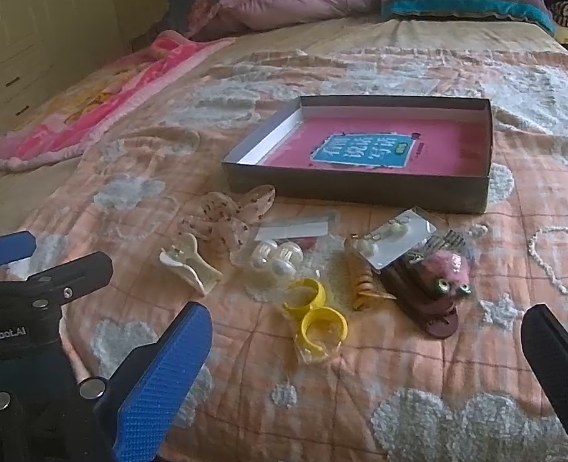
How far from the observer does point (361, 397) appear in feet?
0.833

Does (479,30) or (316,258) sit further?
(479,30)

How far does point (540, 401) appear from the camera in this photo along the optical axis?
0.670 ft

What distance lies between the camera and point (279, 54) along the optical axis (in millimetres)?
934

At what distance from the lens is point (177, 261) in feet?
1.171

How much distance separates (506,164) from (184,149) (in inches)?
18.74

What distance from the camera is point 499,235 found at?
1.031 ft

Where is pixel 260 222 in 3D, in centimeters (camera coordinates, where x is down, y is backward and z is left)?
(-0.9, -40.6, 2.5)

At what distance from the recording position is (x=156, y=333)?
0.337m

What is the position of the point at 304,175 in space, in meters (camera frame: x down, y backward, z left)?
(-0.058, -0.399, -0.021)

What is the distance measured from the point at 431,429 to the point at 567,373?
190 millimetres

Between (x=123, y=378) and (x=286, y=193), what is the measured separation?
358 mm

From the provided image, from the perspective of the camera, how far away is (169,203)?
0.476 m

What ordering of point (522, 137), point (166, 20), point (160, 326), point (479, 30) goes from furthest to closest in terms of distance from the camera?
point (166, 20) → point (479, 30) → point (522, 137) → point (160, 326)

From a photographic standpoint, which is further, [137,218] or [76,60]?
[76,60]

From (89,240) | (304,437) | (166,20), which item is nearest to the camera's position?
(304,437)

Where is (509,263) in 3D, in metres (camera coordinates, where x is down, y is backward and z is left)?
(0.031, -0.287, -0.191)

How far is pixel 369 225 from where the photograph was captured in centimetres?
36.9

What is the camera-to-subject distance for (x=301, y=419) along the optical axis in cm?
26.3

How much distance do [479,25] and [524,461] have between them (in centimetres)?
124.2

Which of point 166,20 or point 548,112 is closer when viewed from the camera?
point 548,112

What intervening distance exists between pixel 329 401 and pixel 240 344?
0.088 metres

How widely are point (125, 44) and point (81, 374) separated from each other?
3.086m
